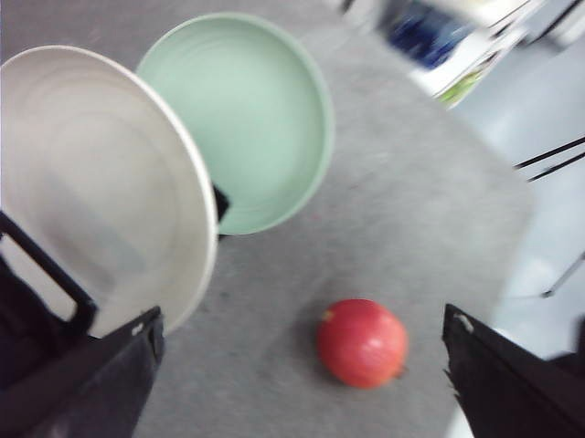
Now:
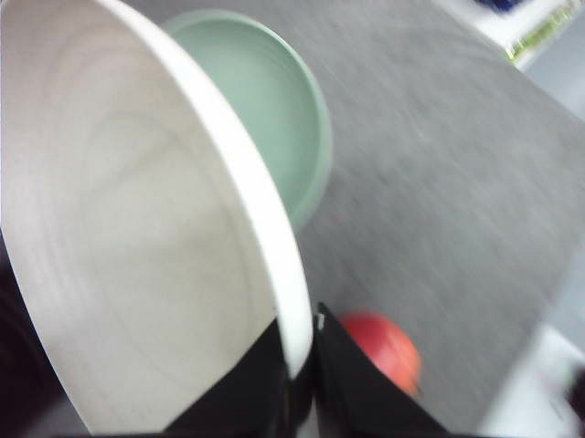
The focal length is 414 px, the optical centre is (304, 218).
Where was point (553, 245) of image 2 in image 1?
[491, 253]
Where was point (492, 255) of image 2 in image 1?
[445, 258]
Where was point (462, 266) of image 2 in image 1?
[423, 266]
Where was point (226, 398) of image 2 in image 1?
on the gripper
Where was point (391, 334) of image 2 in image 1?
[382, 309]
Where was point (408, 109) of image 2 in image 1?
[368, 131]
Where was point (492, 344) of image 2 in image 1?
hidden
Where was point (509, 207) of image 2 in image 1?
[455, 219]
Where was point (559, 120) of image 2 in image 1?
[486, 154]
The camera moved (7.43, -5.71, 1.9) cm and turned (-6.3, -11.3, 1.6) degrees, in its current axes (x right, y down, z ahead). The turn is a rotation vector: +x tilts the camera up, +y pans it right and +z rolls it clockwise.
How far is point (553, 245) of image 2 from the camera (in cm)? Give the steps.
Same point in image 1: (491, 253)
Lens distortion: small
Without the rotation = (491, 253) rotated by (6.3, 11.3, -1.6) degrees = (600, 202)
Disparity in x = 600 − 553 = 47 px
Pixels from centre = 600 − 304 = 296 px
Depth = (focal length × move right − pixels from centre × move ahead) / disparity = (414 × 7.43 − 296 × 1.9) / 47 = (3076.02 − 562.4) / 47 = 2513.62 / 47 = 53.5 cm
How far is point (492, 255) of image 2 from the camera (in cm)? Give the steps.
Same point in image 1: (445, 258)
Lens distortion: small
Without the rotation = (445, 258) rotated by (6.3, 11.3, -1.6) degrees = (544, 208)
Disparity in x = 544 − 492 = 52 px
Pixels from centre = 544 − 304 = 240 px
Depth = (focal length × move right − pixels from centre × move ahead) / disparity = (414 × 7.43 − 240 × 1.9) / 52 = (3076.02 − 456) / 52 = 2620.02 / 52 = 50.4 cm
